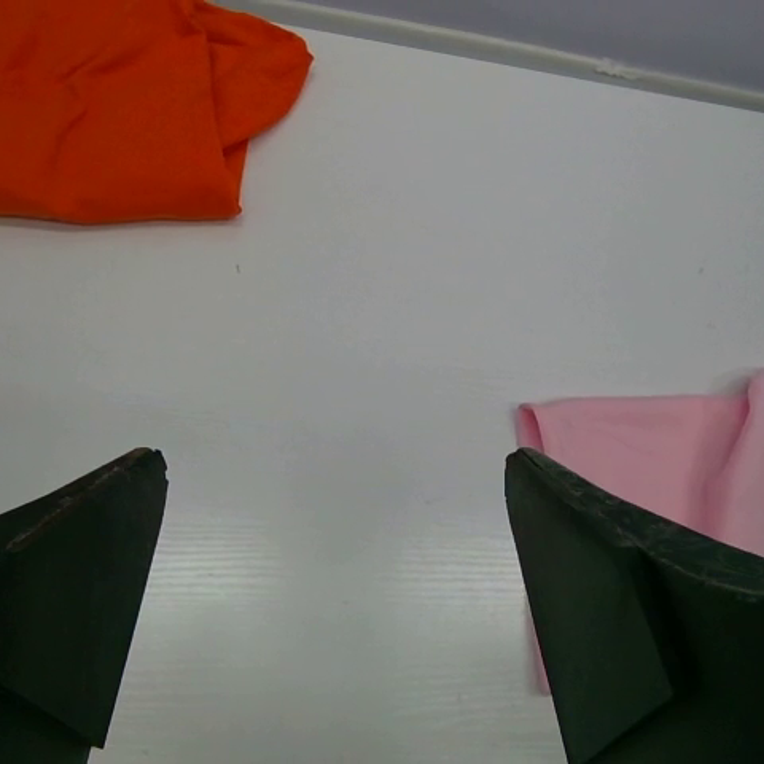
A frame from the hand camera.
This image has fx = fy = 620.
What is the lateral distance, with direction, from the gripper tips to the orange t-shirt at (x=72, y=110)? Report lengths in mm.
185 mm left
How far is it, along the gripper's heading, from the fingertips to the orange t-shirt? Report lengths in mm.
323 mm
